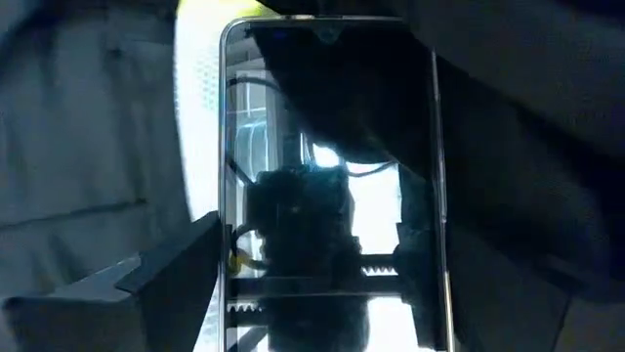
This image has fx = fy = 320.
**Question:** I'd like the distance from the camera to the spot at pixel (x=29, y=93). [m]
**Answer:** 0.155 m

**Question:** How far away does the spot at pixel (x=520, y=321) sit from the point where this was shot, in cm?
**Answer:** 7.2 cm

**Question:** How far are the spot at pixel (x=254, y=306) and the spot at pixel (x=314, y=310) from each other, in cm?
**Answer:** 1.9 cm

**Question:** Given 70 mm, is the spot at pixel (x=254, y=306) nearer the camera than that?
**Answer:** no

